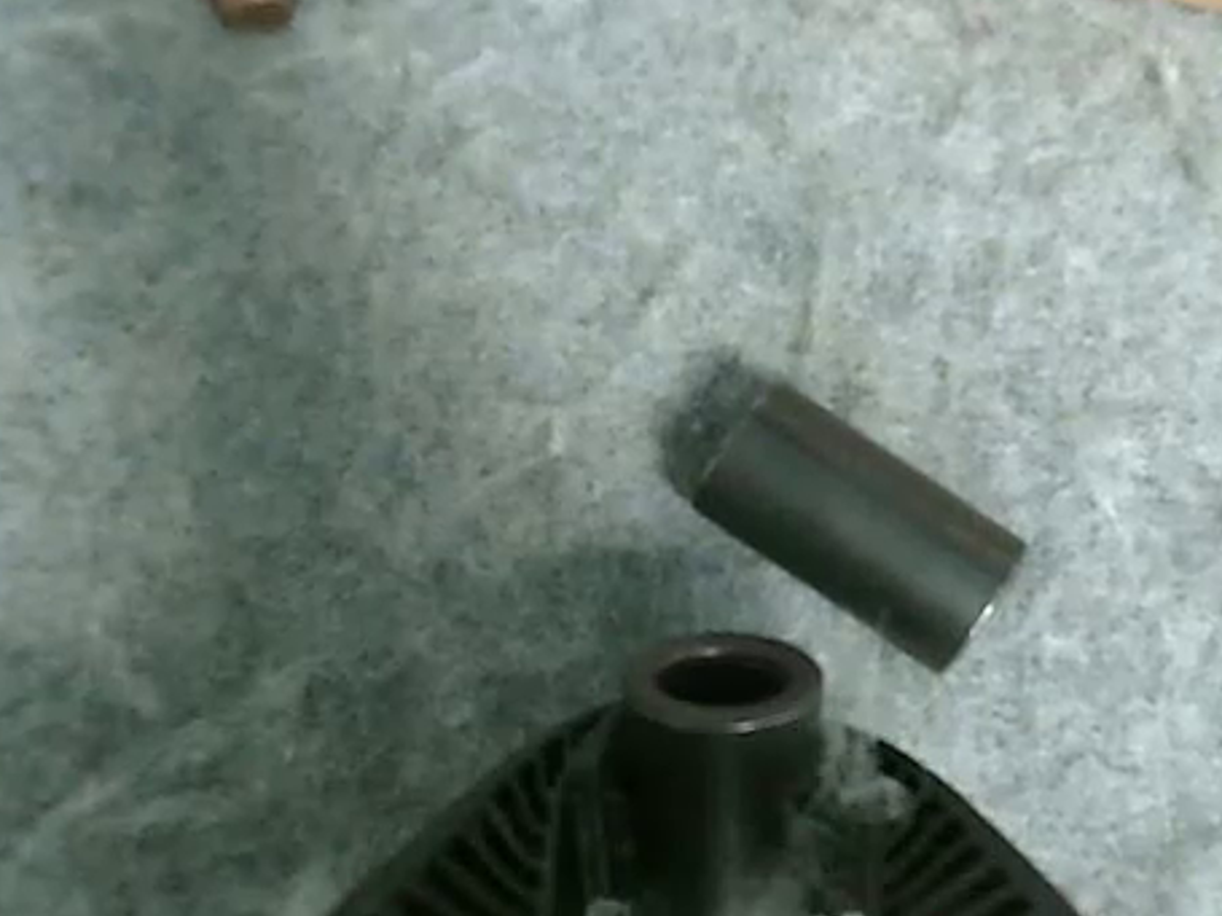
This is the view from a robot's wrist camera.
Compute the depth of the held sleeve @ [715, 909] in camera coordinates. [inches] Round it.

About 4 inches

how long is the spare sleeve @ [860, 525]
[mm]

About 33 millimeters

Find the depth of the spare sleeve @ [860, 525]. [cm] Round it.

About 13 centimeters

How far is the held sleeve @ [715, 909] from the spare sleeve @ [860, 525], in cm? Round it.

About 4 centimeters

